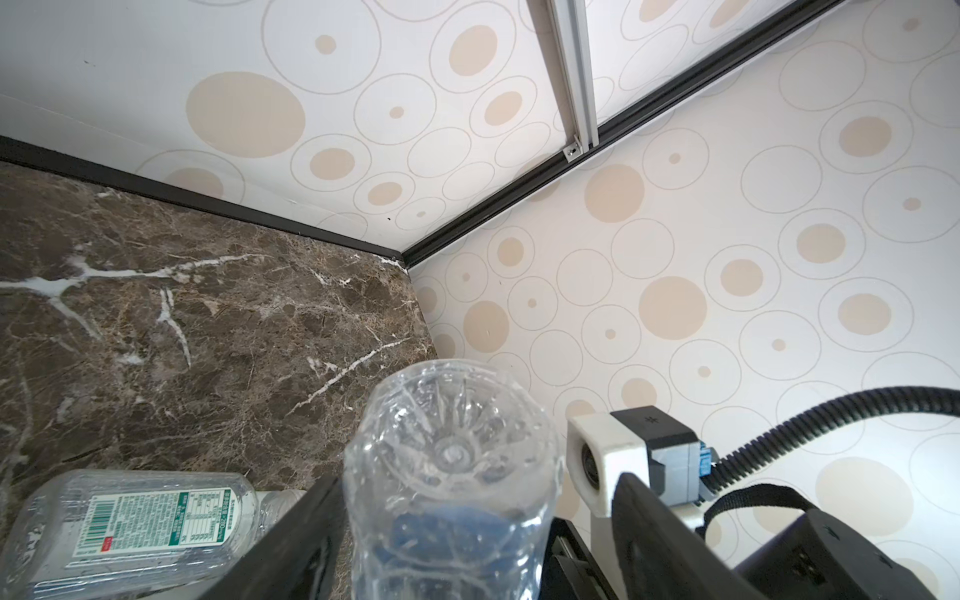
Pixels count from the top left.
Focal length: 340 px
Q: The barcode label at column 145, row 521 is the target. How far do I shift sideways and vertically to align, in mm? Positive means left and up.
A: 186, -102
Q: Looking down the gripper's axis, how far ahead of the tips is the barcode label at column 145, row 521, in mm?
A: 58
